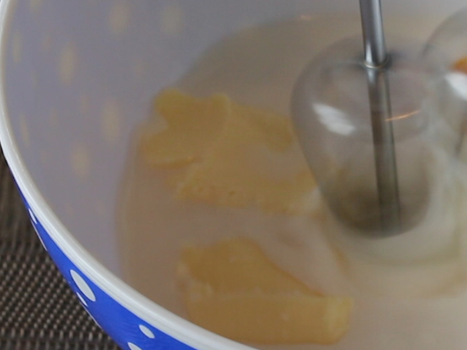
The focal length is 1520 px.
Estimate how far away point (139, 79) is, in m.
0.429
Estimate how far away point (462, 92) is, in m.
0.401
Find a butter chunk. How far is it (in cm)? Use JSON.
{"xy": [256, 298], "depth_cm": 38.3}
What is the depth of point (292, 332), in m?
0.378
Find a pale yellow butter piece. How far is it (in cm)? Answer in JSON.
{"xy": [228, 151], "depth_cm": 42.2}
